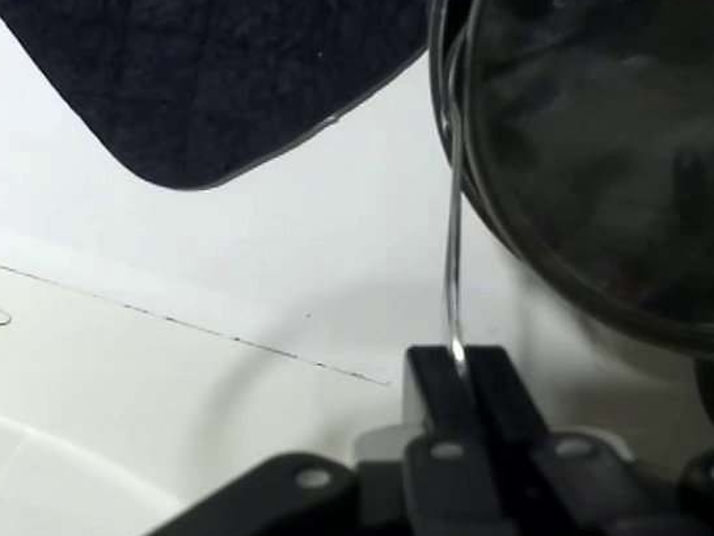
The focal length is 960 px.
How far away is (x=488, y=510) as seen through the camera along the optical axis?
0.356ft

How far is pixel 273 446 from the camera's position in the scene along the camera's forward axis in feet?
1.488

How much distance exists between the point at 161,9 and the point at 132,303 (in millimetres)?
155

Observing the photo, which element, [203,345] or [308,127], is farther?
[203,345]

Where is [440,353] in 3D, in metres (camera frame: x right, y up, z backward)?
(0.014, -0.014, -0.163)

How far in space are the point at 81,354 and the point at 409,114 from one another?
0.189 m

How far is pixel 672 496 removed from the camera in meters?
0.125

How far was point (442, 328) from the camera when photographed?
1.535ft

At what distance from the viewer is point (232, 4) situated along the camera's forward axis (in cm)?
36.7

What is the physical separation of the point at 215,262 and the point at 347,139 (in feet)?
0.296

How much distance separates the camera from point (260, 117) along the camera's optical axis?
0.395m

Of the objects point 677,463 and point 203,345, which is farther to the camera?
point 677,463

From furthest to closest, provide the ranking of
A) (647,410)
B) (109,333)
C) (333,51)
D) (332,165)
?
(647,410) → (109,333) → (332,165) → (333,51)

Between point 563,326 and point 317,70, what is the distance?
0.174 m

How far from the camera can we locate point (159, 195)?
0.429 metres

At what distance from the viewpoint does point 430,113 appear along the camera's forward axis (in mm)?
403

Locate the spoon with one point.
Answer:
[453,241]

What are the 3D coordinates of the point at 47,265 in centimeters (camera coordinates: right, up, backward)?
(-14.9, 0.1, -45.3)
